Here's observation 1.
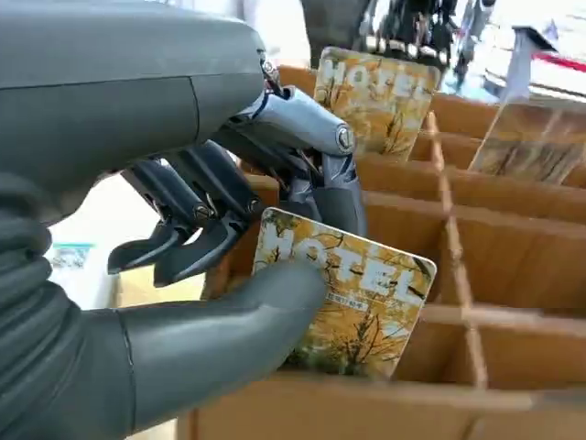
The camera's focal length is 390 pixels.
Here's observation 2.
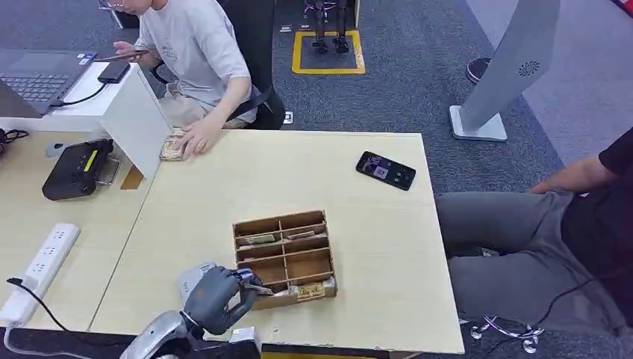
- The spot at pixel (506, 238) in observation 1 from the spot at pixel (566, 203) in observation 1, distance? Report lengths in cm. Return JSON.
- {"estimate_cm": 4.4}
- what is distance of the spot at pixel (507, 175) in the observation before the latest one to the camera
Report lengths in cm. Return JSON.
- {"estimate_cm": 20.1}
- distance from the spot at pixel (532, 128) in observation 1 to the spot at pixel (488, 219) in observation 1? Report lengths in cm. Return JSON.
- {"estimate_cm": 5.0}
